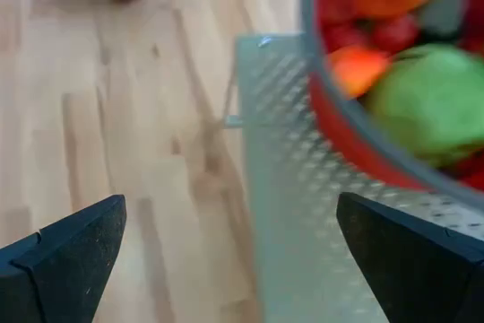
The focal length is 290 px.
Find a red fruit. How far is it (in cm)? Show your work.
Pixel: (395, 32)
Endpoints: (391, 18), (399, 50)
Span in the image = sqrt((399 - 391)^2 + (50 - 18)^2) = 33 px
Real span ≈ 1.9 cm
Depth = focal length * real span / span in the image = 290 * 1.9 / 33 = 16.7 cm
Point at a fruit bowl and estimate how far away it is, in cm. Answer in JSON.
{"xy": [395, 161], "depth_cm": 12.9}
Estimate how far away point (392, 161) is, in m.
0.130
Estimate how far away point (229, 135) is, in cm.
36.0
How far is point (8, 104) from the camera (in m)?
0.354
